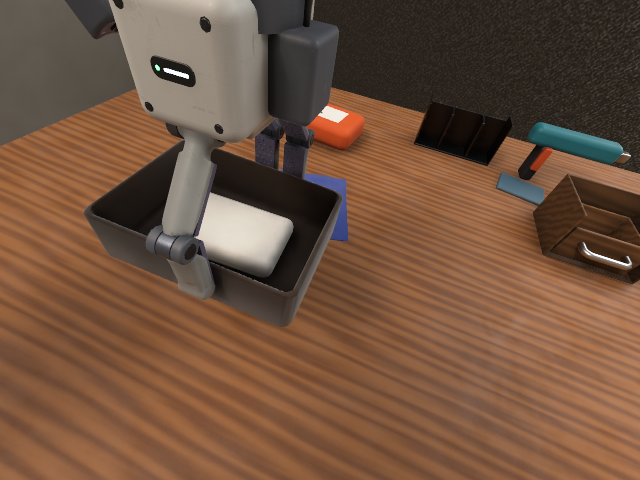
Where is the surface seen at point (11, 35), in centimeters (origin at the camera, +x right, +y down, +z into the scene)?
(-108.0, -71.6, 102.6)

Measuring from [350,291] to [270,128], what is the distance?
0.711ft

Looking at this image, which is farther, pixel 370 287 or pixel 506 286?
pixel 506 286

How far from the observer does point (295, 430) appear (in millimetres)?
259

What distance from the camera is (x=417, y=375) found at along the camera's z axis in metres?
0.305

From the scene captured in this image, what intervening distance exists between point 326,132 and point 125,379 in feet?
1.588

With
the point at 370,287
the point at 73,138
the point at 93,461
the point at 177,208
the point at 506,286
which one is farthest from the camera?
the point at 73,138

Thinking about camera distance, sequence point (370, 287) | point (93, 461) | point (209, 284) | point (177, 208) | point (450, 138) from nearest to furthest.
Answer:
1. point (177, 208)
2. point (209, 284)
3. point (93, 461)
4. point (370, 287)
5. point (450, 138)

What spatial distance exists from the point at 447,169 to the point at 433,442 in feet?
1.588

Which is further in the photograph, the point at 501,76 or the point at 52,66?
the point at 52,66

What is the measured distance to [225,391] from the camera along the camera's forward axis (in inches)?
10.71

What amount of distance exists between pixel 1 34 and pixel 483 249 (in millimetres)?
1615

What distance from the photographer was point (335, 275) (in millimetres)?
377

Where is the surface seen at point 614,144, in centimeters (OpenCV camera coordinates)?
(52.1, -16.9, 51.9)

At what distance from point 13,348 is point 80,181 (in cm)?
25.4

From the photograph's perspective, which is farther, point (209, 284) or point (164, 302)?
point (164, 302)

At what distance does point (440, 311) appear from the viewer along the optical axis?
362 mm

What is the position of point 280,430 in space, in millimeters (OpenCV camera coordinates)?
(-35, 167, 257)

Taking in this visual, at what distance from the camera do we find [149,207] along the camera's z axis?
24.2cm

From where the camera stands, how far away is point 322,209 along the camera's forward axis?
259mm

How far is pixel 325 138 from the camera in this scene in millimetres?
572

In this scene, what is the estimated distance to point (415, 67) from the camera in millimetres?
1139

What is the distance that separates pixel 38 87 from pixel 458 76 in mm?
1629
